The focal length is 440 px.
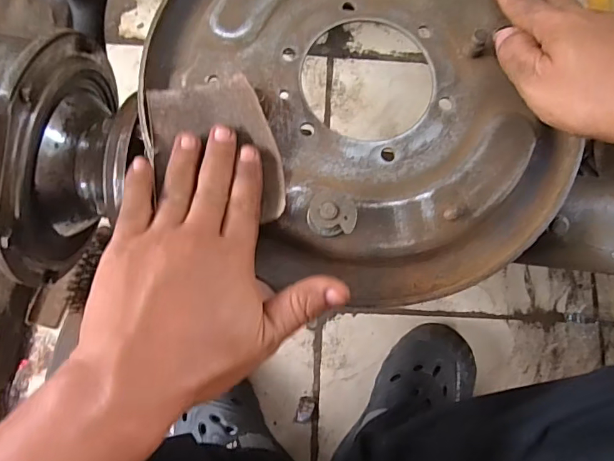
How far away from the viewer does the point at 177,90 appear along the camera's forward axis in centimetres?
29.9

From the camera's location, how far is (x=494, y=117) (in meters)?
0.300

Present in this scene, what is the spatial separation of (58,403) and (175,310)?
0.192 ft

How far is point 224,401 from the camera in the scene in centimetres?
55.5

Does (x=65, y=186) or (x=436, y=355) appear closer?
(x=65, y=186)

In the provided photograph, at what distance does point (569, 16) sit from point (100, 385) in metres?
0.316

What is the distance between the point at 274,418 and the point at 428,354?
0.224m

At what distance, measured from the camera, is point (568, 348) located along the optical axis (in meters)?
0.613

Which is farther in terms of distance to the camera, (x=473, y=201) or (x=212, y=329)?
(x=473, y=201)

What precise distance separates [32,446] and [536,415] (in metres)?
0.299

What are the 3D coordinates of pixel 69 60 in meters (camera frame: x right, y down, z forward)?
(-0.171, -0.123, 0.324)

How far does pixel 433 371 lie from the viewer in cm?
56.0

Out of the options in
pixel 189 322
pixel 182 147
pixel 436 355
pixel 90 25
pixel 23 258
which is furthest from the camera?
pixel 436 355

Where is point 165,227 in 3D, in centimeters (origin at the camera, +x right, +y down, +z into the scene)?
(-7.8, -0.2, 25.0)

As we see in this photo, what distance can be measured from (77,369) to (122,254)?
0.060 meters

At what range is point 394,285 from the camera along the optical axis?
29.2cm

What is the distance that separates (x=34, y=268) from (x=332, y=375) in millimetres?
402

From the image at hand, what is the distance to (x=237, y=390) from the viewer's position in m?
0.576

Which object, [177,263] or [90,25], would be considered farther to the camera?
[90,25]

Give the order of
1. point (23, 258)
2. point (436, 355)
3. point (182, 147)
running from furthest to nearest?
point (436, 355) > point (23, 258) > point (182, 147)

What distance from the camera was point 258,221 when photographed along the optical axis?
27.1 cm

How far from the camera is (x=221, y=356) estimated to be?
22.4cm

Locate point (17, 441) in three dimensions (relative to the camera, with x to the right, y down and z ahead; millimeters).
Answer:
(-117, 85, 186)
